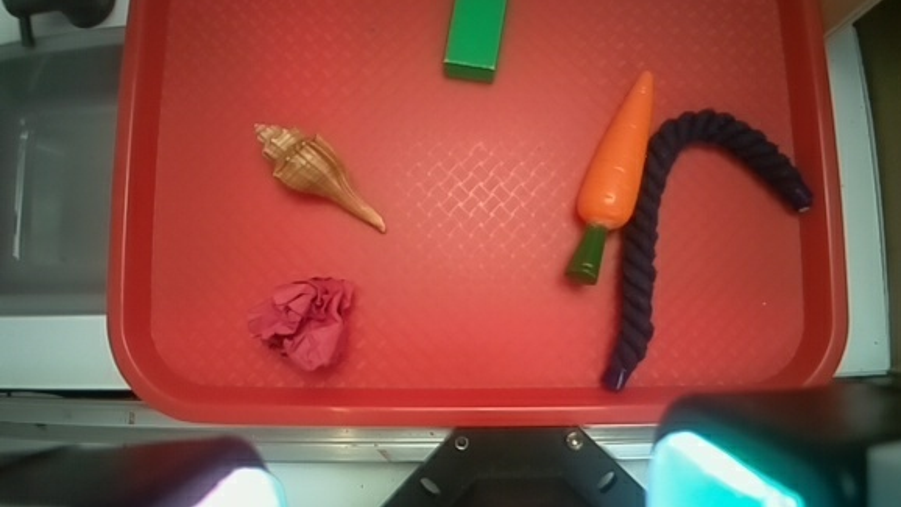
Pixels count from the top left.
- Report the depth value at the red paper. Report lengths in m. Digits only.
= 0.249
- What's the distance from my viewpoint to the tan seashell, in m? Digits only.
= 0.261
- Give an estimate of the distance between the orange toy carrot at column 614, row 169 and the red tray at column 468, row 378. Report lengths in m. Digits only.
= 0.137
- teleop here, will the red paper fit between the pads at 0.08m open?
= Yes.
